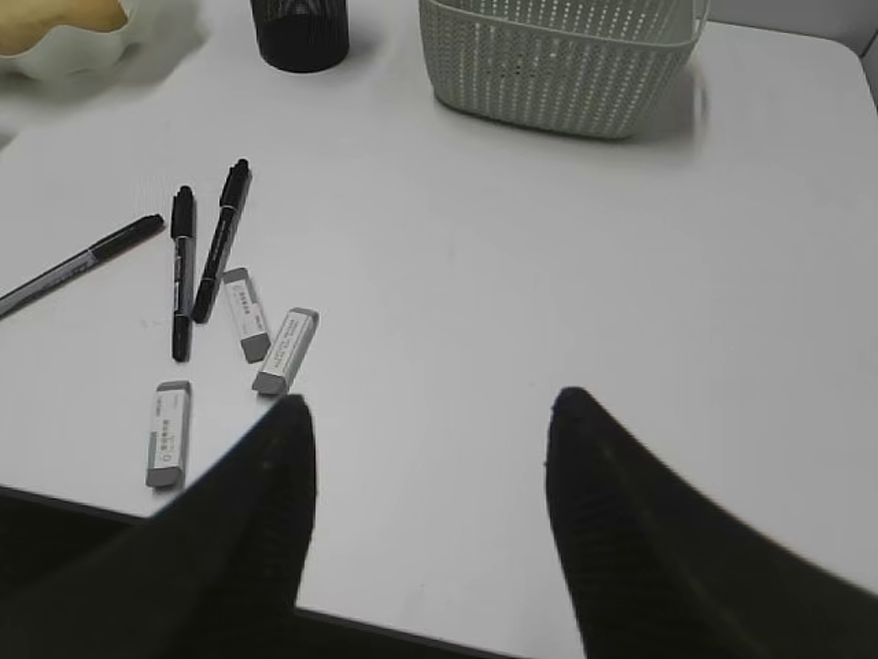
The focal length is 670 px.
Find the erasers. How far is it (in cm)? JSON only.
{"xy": [286, 348], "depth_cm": 36.7}
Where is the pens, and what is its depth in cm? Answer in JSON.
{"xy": [221, 234], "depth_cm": 41.8}
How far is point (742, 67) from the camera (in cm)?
55.9
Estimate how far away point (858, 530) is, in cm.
32.8
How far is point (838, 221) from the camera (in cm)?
45.4
